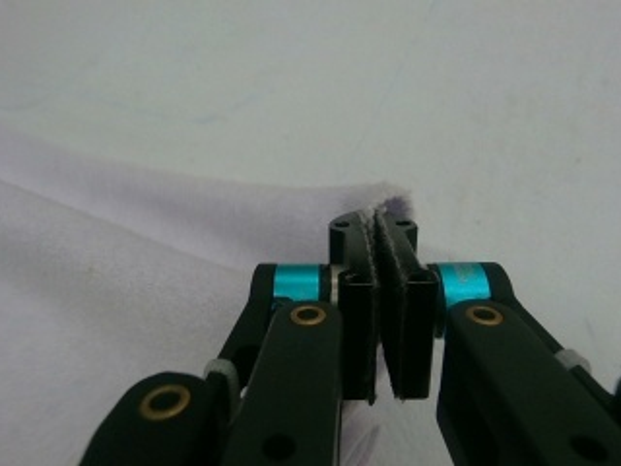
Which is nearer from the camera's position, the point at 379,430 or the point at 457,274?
the point at 457,274

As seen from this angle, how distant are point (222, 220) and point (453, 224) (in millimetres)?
97

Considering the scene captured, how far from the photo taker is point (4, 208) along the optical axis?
215 mm

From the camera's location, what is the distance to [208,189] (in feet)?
0.63

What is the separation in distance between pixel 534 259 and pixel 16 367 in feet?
0.69

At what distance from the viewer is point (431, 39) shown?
0.24 meters

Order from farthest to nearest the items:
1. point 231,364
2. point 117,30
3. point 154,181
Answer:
point 117,30
point 154,181
point 231,364

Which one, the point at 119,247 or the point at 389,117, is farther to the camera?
the point at 389,117

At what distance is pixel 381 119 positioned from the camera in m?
0.21

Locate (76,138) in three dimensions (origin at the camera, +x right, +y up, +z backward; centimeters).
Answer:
(-13.4, 5.4, -24.5)

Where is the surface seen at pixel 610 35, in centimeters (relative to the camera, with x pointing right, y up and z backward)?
(16.0, 10.5, -21.7)

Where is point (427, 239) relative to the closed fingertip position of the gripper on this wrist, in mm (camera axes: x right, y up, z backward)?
(35, 4, -59)

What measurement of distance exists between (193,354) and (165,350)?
1.2cm

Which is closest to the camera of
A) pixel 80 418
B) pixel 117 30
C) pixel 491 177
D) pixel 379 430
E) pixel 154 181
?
pixel 379 430

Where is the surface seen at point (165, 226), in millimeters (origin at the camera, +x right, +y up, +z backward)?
(-64, 3, -189)

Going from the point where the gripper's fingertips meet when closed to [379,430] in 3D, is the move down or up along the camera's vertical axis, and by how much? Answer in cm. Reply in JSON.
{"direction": "down", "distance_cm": 5.8}

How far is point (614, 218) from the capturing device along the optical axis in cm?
16.2

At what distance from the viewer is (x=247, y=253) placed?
0.18m

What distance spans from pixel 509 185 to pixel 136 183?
17.1 centimetres

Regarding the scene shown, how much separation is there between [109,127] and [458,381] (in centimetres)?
24.1

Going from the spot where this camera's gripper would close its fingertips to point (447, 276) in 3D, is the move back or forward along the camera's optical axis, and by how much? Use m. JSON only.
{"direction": "back", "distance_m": 0.029}

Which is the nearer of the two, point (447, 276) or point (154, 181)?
point (447, 276)

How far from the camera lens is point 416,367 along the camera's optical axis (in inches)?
3.16

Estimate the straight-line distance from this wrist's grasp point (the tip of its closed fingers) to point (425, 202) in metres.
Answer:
0.08

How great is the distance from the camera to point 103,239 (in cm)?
19.2

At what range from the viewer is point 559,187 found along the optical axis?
0.17 metres

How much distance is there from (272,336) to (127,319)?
0.13m
